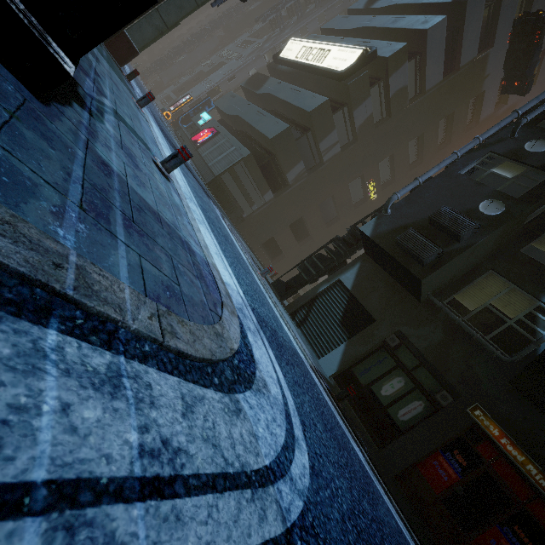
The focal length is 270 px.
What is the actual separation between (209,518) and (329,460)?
242 centimetres

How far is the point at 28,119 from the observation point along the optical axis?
1.57 metres

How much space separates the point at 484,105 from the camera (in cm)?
2338

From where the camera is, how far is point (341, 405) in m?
7.32

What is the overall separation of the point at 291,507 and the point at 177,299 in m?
1.42

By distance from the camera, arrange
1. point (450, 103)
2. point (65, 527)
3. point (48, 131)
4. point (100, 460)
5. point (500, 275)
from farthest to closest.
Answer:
1. point (450, 103)
2. point (500, 275)
3. point (48, 131)
4. point (100, 460)
5. point (65, 527)

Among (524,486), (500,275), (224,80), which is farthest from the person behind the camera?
(224,80)

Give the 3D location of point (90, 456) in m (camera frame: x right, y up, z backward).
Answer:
(-0.48, -0.49, -0.72)

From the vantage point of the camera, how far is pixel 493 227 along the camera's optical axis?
320 inches

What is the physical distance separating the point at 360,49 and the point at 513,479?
22098mm

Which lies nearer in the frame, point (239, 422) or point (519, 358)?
point (239, 422)

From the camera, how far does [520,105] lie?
25266 mm

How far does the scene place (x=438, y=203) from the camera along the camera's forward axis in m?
9.36

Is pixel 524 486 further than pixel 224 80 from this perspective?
No

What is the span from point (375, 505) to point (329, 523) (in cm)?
233

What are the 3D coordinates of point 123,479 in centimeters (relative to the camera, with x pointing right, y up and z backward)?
(-42, -58, -76)

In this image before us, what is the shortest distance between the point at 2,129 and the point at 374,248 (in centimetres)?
1000

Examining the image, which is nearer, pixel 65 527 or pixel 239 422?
pixel 65 527

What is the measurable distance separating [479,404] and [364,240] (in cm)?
598

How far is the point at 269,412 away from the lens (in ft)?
7.09

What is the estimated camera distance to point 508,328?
802 cm

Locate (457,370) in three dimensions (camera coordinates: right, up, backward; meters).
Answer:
(5.32, -2.83, -7.83)

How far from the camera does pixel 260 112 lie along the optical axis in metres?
20.0
